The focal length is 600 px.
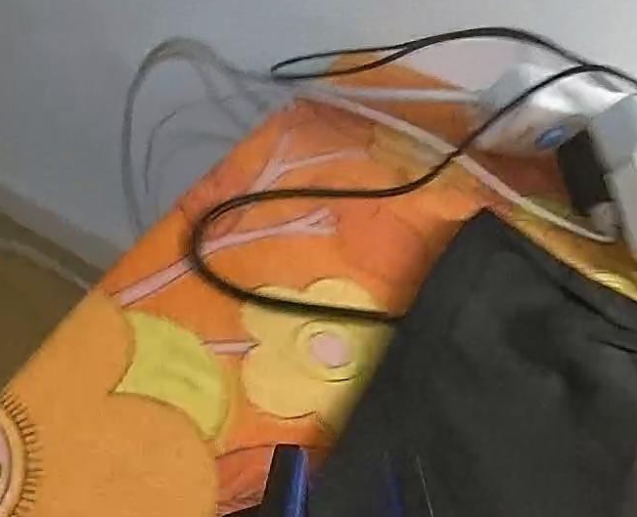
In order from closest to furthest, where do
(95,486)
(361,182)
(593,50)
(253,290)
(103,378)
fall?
(95,486) < (103,378) < (253,290) < (361,182) < (593,50)

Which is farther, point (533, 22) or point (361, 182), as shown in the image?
point (533, 22)

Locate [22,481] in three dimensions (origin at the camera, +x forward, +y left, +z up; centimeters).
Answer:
(13.9, 8.0, -5.8)

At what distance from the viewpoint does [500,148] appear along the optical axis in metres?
0.31

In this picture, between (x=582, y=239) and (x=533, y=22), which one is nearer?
(x=582, y=239)

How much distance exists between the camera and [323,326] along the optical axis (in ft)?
0.68

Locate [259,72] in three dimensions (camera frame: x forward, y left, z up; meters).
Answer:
(0.443, 0.045, 0.142)

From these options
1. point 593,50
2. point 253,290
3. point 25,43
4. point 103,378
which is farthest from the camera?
point 25,43

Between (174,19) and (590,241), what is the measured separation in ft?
1.13

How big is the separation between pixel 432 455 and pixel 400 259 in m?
0.09

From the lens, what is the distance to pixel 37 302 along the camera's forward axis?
1.932 ft

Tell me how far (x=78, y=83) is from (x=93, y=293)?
38.2 centimetres

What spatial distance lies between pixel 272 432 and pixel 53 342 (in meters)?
0.07

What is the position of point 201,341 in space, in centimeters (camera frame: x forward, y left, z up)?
(18.9, 3.8, -2.6)

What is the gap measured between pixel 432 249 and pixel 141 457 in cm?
14.9

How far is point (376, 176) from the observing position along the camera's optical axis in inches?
10.94

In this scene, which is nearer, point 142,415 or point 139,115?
point 142,415

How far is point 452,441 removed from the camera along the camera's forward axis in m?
0.18

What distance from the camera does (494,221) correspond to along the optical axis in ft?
0.90

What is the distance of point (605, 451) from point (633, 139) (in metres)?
0.17

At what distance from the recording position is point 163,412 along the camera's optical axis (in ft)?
0.55

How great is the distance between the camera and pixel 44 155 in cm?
56.8

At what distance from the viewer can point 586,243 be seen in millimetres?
289
